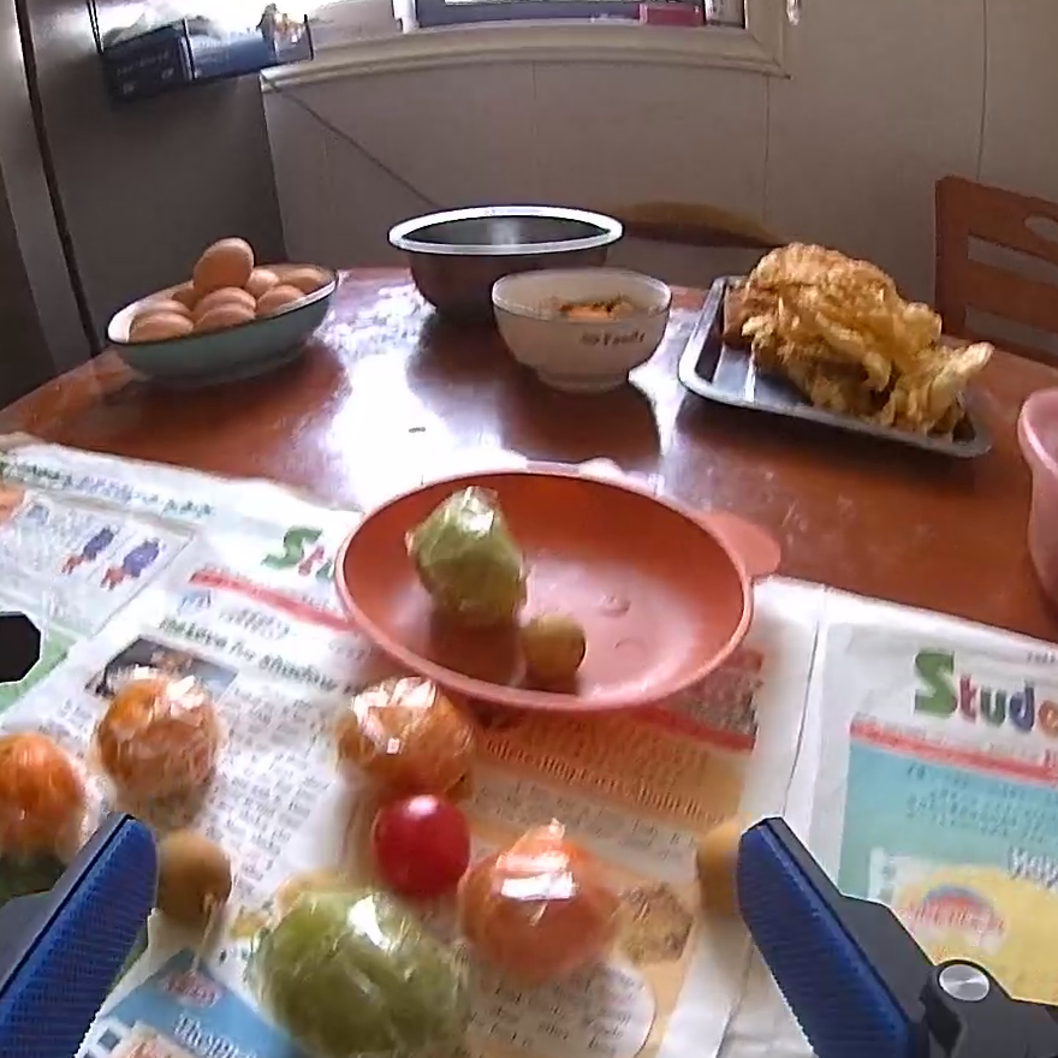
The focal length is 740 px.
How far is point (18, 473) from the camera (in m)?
0.418
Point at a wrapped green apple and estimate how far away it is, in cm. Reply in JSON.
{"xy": [360, 979], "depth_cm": 14.6}
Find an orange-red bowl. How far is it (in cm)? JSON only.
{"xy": [646, 600], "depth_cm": 28.2}
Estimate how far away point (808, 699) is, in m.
0.239
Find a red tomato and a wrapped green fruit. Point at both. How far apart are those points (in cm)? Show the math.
Red tomato: at (420, 843), depth ≈ 19.1 cm
Wrapped green fruit: at (468, 558), depth ≈ 25.4 cm
Difference in the image plane ≈ 8.3 cm
Depth difference = 25.4 − 19.1 = 6.3 cm
Total distance = √(difference in the image plane² + depth difference²) = √(8.3² + 6.3²) = 10.4 cm
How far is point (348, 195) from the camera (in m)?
1.167
